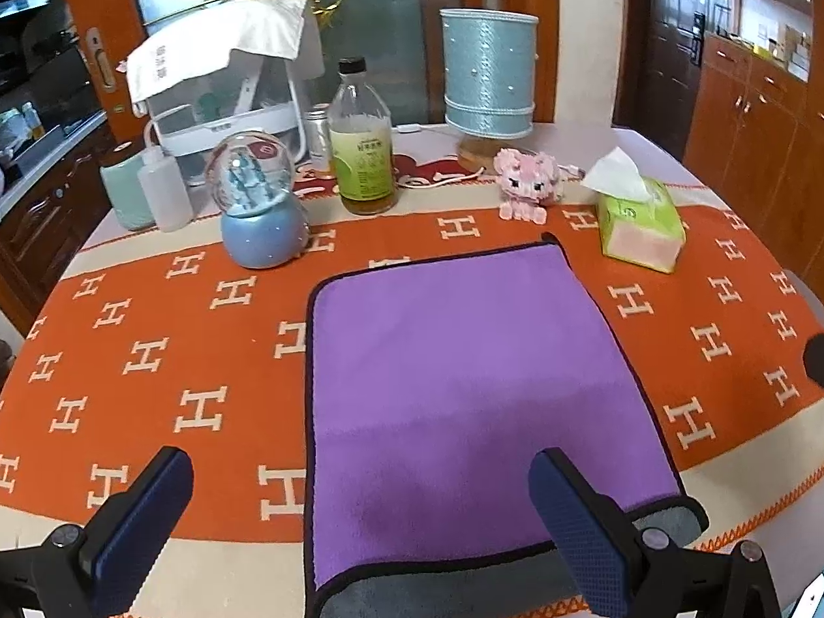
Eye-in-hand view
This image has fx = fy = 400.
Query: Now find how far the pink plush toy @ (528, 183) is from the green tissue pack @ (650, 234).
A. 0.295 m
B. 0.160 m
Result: B. 0.160 m
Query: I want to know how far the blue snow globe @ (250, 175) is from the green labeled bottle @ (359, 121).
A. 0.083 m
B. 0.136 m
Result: B. 0.136 m
